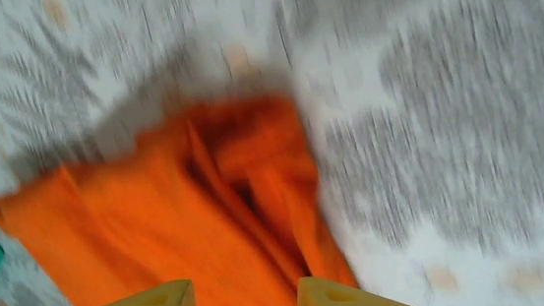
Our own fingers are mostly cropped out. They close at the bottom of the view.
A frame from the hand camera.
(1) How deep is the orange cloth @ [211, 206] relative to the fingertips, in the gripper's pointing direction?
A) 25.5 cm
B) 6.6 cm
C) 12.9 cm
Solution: B
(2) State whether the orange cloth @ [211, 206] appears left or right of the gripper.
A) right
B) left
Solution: B
